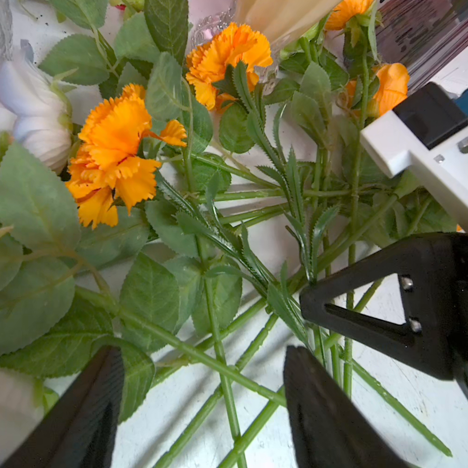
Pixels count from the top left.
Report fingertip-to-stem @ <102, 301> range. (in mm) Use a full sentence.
The stem @ <102, 301> sits 75 mm from the gripper's fingertips.
